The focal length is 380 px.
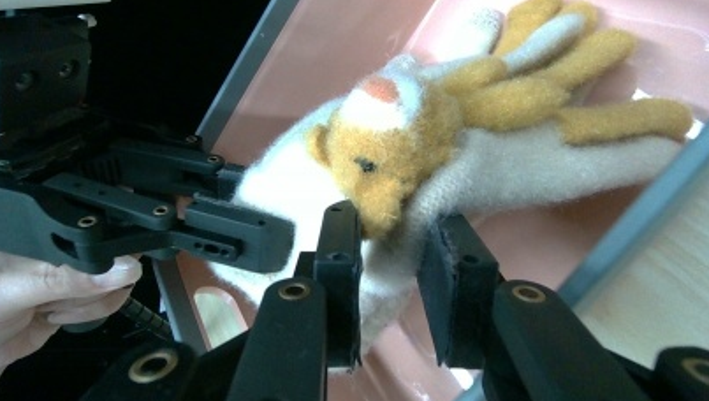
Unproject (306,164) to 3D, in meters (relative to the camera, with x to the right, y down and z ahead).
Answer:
(-0.017, -0.013, 0.138)

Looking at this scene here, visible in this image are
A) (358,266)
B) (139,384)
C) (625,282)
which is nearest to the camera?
(139,384)

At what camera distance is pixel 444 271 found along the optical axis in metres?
0.079

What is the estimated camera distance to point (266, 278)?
0.153 metres

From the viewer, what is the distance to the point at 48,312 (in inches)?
7.15

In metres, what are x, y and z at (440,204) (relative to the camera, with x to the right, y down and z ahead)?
(0.026, 0.001, 0.114)

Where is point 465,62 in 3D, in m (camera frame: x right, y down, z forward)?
(0.044, -0.055, 0.152)

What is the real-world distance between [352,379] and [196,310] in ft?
0.305

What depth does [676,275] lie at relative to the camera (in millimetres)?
139

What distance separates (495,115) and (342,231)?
0.257 feet

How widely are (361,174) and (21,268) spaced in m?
0.141

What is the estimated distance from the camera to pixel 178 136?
0.616ft

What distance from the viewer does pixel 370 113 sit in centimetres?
11.7

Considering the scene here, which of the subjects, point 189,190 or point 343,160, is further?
point 189,190

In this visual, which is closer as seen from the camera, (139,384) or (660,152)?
(139,384)

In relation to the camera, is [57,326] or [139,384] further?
[57,326]

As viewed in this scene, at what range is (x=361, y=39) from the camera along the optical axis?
230 mm

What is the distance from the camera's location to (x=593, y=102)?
0.168 meters

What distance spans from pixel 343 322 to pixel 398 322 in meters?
0.136

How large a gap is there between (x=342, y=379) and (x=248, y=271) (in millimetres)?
103

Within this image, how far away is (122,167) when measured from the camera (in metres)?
0.172

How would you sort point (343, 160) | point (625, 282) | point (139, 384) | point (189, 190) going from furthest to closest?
point (189, 190), point (625, 282), point (343, 160), point (139, 384)

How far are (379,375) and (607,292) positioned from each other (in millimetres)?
117
